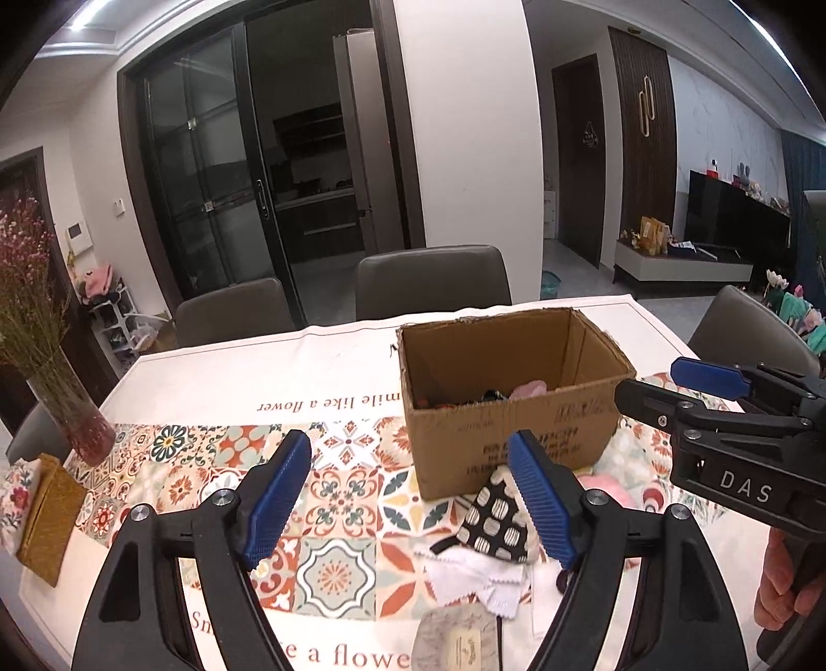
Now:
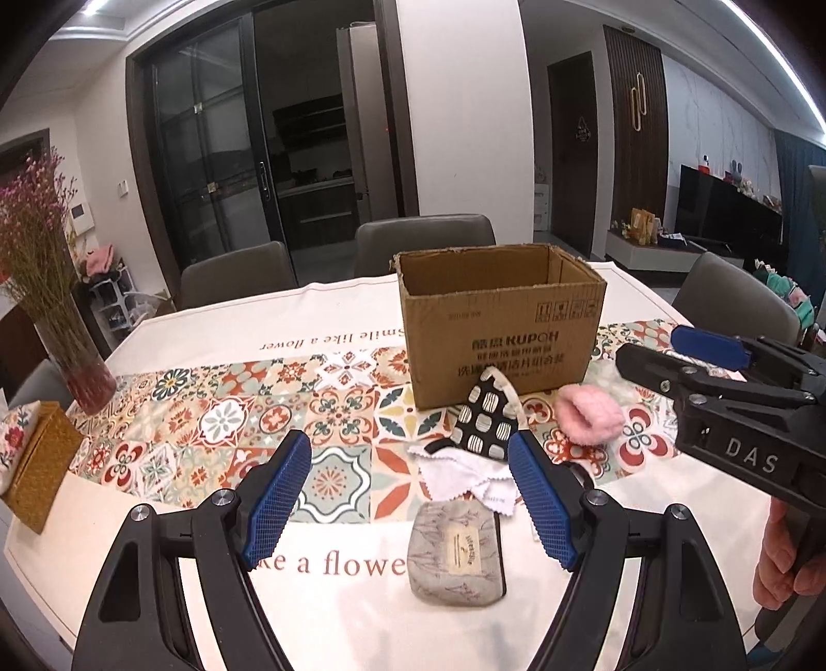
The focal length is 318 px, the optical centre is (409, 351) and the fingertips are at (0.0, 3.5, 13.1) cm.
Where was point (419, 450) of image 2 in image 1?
[424, 550]
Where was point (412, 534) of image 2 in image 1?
[416, 637]
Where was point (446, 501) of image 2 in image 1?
[450, 604]
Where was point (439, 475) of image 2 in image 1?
[444, 576]
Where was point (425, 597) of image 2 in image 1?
out of view
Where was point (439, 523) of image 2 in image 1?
[443, 630]
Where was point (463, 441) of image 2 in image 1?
[470, 541]
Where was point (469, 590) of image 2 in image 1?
out of view
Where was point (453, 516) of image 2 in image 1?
[456, 620]
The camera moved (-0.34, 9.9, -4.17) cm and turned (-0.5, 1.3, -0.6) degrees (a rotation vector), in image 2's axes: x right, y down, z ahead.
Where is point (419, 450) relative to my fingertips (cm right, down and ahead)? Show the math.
In image 1: (424, 550)
Lens distortion: too large to triangulate
Depth by eye: about 32.9 cm
Right of the camera: about 1.1 cm
Down from the camera: about 10.7 cm
Offset = (right, down, depth) - fingertips = (1.1, 10.7, 32.9) - (0.0, 3.5, 13.1) = (1.1, 7.2, 19.8) cm
Between the fingers? no
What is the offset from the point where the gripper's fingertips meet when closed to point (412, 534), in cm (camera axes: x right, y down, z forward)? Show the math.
In image 1: (416, 637)
Lens distortion: too large to triangulate
Depth by eye: about 23.9 cm
Right of the camera: about 0.2 cm
Down from the camera: about 15.6 cm
Offset = (right, down, depth) - fingertips = (0.2, 15.6, 23.9) - (0.0, 3.5, 13.1) = (0.2, 12.1, 10.8) cm
Between the fingers? no
